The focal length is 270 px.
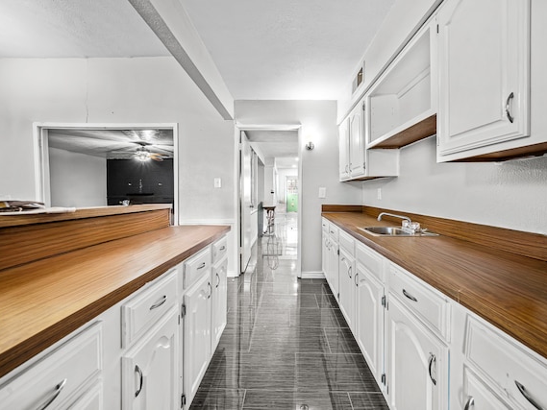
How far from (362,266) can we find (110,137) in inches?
223

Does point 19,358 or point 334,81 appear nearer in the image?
point 19,358

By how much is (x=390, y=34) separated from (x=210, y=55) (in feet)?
5.29

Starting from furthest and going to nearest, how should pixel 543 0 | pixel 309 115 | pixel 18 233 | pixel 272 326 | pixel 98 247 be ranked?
1. pixel 309 115
2. pixel 272 326
3. pixel 98 247
4. pixel 18 233
5. pixel 543 0

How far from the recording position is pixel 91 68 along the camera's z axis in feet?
11.4

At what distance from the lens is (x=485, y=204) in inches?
53.4

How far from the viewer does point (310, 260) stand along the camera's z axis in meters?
3.70

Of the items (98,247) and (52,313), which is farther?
(98,247)

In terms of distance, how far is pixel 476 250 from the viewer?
126cm

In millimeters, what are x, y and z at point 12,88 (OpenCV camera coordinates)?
(-3251, -1451, 3506)

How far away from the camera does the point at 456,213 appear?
1607 millimetres

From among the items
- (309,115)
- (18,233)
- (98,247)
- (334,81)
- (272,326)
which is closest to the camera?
(18,233)

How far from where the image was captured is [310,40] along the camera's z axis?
7.75ft

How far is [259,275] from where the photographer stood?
3816 millimetres

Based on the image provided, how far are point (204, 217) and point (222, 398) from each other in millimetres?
2360

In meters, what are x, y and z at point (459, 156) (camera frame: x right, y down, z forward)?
(0.81, -0.21, 1.15)

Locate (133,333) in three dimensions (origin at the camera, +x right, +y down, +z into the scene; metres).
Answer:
(-0.42, 0.39, 0.84)

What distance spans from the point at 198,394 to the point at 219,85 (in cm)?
274

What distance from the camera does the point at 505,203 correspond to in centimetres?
124

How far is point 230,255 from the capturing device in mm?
3705

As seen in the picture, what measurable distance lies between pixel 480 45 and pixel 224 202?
304cm

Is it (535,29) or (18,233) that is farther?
(18,233)

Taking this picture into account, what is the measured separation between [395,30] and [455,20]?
738mm
